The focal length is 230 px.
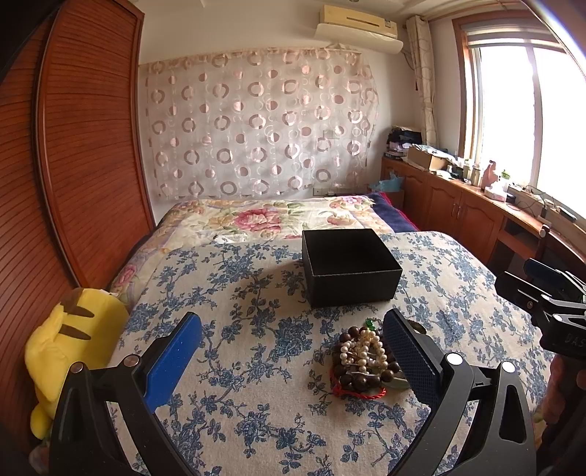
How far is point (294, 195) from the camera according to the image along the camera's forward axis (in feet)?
7.324

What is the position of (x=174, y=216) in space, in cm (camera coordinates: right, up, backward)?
(-71.6, 19.8, -122.0)

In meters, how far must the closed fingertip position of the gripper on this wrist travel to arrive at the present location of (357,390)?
0.139

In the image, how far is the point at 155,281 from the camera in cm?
34.9

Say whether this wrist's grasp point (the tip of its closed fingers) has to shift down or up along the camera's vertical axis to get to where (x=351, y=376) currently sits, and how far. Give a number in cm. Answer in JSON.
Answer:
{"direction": "down", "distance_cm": 9.7}

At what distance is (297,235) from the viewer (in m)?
1.079

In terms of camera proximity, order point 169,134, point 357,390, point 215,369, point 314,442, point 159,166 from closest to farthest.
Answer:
point 314,442, point 357,390, point 215,369, point 169,134, point 159,166

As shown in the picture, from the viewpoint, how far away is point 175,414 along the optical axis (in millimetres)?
163

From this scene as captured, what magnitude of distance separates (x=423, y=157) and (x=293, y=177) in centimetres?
124.2

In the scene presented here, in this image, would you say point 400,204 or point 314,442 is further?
point 400,204

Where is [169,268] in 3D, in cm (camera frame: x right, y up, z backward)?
(-23.6, -3.7, -38.4)

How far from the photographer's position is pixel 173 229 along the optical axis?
1.063 m

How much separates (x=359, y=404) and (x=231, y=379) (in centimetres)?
13.8

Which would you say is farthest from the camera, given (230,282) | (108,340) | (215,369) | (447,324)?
(108,340)

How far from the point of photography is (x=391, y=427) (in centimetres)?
15.3

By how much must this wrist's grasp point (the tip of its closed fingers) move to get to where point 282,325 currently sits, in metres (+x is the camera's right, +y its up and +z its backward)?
(-0.013, -0.064, -0.149)

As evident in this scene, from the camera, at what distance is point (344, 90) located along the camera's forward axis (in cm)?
173.0

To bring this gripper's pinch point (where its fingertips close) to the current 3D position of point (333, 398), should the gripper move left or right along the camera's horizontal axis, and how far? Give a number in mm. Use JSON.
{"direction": "right", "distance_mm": 42}

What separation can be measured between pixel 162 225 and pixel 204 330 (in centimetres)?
111.1

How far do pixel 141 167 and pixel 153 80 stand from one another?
1260 millimetres

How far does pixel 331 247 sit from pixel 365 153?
2062 millimetres

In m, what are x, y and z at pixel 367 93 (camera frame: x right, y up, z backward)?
(0.739, 1.548, -1.759)

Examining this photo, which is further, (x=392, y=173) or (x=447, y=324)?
(x=392, y=173)

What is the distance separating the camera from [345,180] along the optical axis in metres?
2.192

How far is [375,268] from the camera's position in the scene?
0.364 meters

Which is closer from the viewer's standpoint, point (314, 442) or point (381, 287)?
point (314, 442)

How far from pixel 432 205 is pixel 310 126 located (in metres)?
1.301
